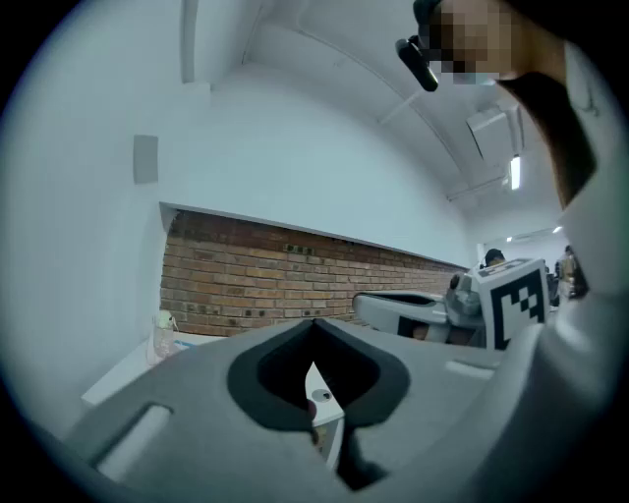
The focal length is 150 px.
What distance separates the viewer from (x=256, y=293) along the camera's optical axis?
80.9cm

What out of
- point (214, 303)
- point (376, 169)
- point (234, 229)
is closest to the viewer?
point (214, 303)

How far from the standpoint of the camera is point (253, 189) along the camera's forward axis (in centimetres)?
73.3

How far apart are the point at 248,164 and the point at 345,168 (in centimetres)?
72.5

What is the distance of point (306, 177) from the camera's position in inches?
35.17

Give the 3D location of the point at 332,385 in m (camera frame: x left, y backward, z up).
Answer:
(-0.013, -0.080, -0.094)

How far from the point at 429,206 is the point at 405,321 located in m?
2.46

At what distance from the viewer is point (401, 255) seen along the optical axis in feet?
4.92

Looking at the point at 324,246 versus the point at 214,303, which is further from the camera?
the point at 324,246

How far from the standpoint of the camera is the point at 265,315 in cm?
81.3

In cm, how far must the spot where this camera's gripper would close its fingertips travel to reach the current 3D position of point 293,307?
85.9

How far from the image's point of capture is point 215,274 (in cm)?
72.3

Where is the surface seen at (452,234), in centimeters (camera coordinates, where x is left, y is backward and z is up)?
(-274.9, -230.9, 29.9)

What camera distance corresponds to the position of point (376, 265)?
4.226 ft

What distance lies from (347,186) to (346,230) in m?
0.35

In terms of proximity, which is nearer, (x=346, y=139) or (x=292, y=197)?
(x=292, y=197)

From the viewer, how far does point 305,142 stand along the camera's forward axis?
92.8cm

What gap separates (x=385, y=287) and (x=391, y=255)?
0.33m

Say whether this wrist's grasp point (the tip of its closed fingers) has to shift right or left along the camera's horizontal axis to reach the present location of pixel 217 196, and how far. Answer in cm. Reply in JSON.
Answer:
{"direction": "left", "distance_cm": 49.0}

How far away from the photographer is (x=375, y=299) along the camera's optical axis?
15.5cm

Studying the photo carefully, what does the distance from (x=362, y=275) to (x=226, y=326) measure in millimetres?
1033

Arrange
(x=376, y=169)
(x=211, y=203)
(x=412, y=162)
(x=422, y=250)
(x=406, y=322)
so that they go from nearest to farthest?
(x=406, y=322), (x=211, y=203), (x=376, y=169), (x=422, y=250), (x=412, y=162)

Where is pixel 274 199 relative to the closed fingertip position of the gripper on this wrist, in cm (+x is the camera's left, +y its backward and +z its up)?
(22.5, -67.2, 32.7)

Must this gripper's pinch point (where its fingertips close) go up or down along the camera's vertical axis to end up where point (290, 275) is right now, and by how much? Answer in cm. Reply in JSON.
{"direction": "down", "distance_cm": 11.2}

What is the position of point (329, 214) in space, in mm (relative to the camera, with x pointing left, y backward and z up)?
(-101, -939, 224)

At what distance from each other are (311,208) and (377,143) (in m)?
1.30

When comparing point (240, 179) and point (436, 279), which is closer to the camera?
point (240, 179)
